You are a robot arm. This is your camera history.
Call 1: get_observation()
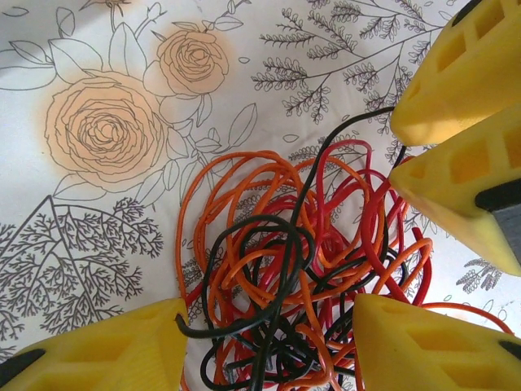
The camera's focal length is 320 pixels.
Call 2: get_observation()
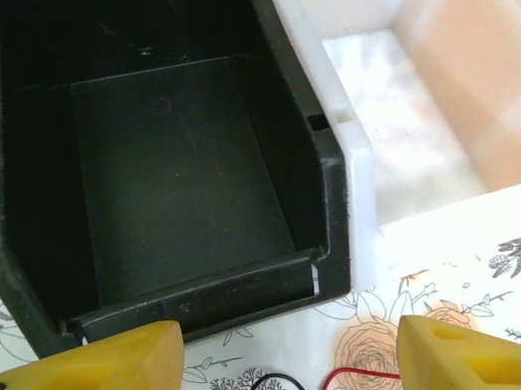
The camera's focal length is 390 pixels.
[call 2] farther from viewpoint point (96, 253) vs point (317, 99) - Point (96, 253)
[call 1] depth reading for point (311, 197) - 11.9 cm
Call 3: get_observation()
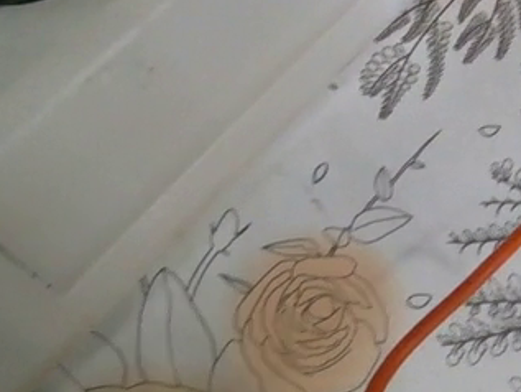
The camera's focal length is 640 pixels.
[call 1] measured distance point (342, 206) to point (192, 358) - 8.4 cm
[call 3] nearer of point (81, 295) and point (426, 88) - Point (81, 295)
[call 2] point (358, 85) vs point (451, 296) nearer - Point (451, 296)
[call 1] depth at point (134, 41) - 11.6 cm
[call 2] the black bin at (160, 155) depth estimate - 22.1 cm
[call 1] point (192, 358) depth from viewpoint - 11.3 cm
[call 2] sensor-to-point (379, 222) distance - 20.8 cm
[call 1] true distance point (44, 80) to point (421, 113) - 12.6 cm
